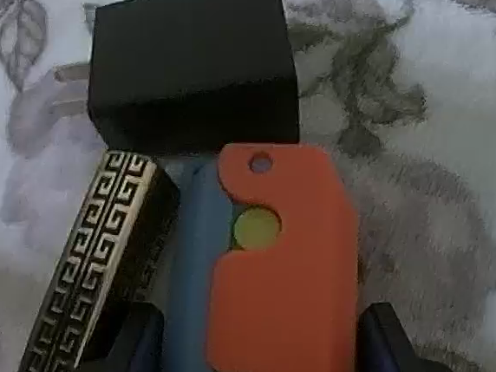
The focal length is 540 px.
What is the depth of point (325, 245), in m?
0.11
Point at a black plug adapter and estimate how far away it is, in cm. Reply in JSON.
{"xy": [192, 68], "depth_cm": 12.3}
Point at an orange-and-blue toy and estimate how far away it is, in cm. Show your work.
Position in the image: (264, 279)
Endpoints: (170, 297), (356, 306)
Apparent size = sqrt((356 - 170)^2 + (306 - 297)^2) = 186 px
True size ≈ 3.9 cm
Distance = focal length * true size / apparent size = 540 * 3.9 / 186 = 11.3 cm
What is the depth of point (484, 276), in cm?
12.6
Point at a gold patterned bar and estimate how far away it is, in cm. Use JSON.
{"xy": [124, 221], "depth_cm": 11.5}
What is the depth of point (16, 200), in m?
0.14
